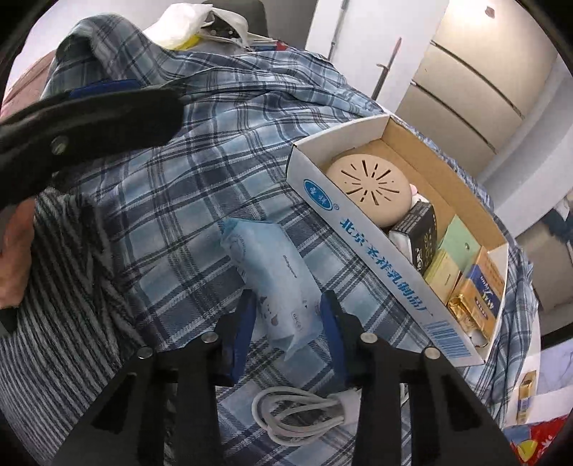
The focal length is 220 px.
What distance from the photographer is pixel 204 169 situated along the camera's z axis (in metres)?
0.184

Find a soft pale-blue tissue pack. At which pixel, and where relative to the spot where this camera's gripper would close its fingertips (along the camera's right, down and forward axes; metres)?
(272, 272), offset (-0.008, -0.019, -0.013)

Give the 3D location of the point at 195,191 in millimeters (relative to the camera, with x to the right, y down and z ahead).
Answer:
(-76, -40, 172)

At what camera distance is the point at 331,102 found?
279 millimetres

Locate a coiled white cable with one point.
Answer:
[297,412]

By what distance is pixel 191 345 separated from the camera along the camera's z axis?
0.072 m

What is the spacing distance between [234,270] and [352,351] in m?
0.099

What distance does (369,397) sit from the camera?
4.9 centimetres

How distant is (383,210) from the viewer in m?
0.161

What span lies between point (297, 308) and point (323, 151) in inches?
5.82

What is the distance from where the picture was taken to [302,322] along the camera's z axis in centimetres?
11.1

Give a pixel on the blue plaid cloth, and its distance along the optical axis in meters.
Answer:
(201,186), 0.175 meters

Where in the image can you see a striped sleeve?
(64,287)

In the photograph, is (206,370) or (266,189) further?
(266,189)

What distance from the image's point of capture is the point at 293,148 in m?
0.157

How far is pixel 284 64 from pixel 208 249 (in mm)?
353

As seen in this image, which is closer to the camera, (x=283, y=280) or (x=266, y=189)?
(x=283, y=280)

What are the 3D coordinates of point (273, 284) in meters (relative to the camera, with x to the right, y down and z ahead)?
(-0.006, 0.024, 0.114)

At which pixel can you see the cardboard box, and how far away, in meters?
(362, 233), 0.148 meters

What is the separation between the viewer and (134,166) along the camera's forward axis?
0.565 ft

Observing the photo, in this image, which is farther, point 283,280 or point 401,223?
point 401,223

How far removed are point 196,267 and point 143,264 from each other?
4.2 cm
